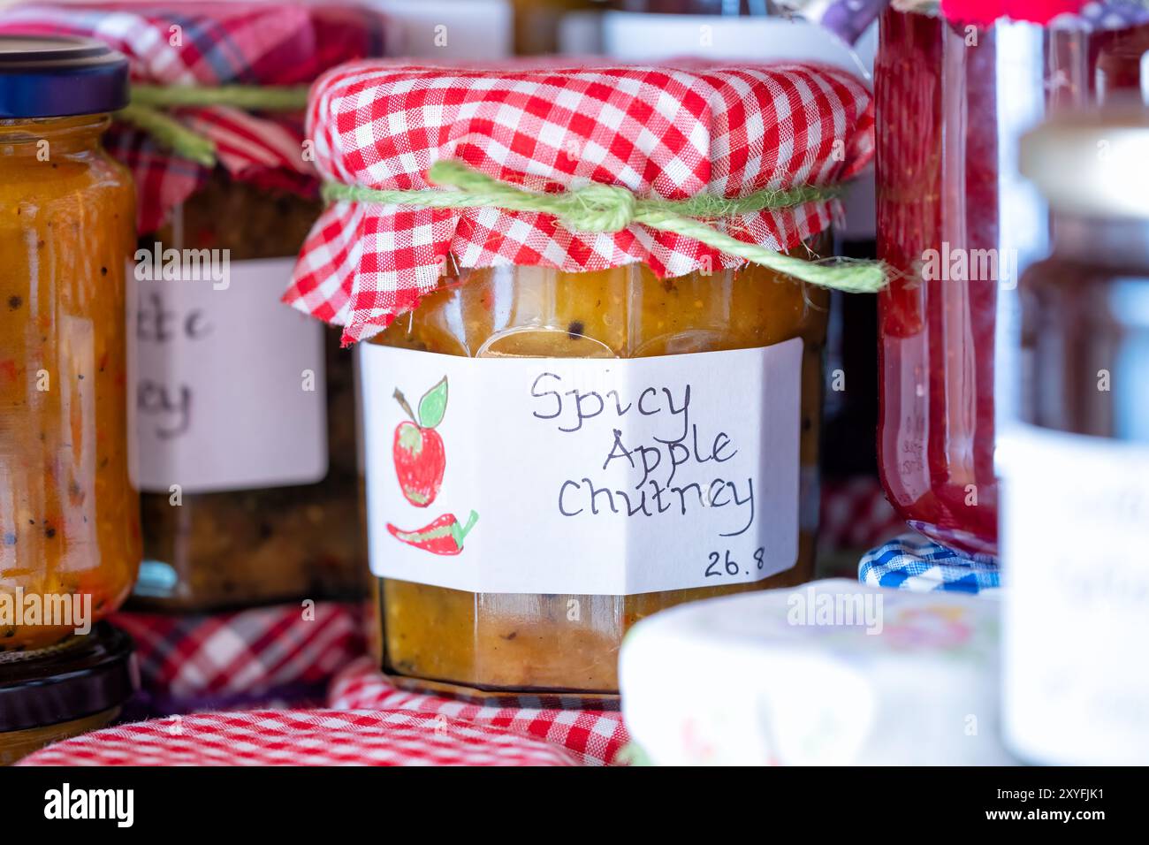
The estimated depth of the blurred background jar seen at (240,415) from the camera is 44.3 cm.
The jar with chunky relish seen at (577,350) appears at a camera distance of 38.3 cm.
Measured from the camera, the green twine bow seen at (631,211) is 36.8 cm away.
Measured in 3D, the distance from the jar with chunky relish seen at (577,350) to the red gingham fabric jar cover seen at (555,157) is 3.3 cm.
Seen from the camera, the red gingham fabric jar cover seen at (555,157) lies at a depth of 36.9 cm.
